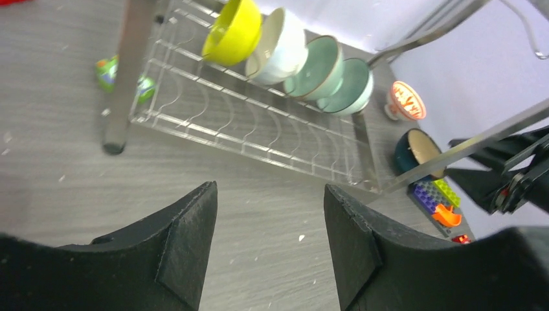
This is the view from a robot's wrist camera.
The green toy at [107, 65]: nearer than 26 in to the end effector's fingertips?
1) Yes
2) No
1
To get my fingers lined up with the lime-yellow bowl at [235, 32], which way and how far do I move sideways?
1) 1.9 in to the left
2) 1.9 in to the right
1
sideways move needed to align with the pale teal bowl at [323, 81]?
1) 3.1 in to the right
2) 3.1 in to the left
1
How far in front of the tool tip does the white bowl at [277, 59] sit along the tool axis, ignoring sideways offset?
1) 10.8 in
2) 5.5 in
1
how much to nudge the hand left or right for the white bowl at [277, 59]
0.3 in to the right
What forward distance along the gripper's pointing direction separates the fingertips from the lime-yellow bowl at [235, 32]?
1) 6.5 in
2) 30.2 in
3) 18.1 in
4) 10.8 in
4
